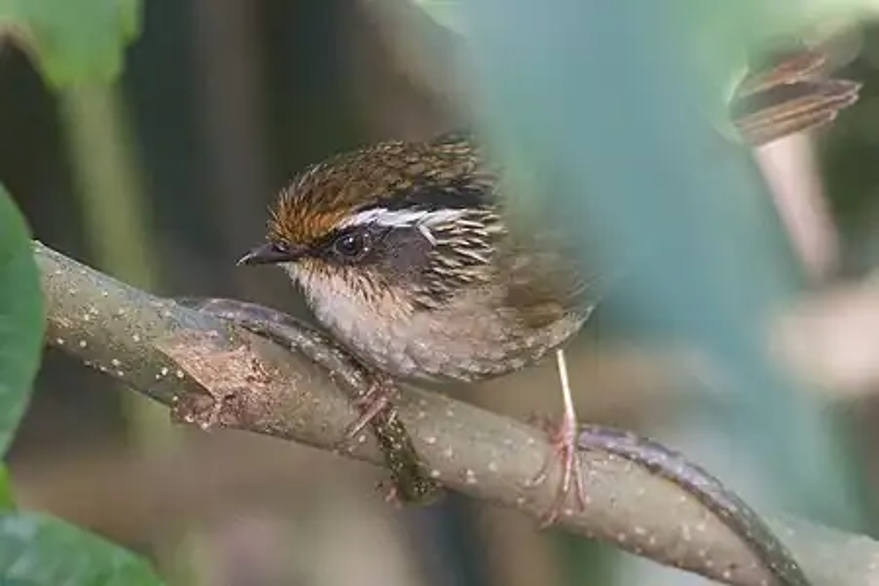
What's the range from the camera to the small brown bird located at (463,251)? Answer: around 16.1 inches
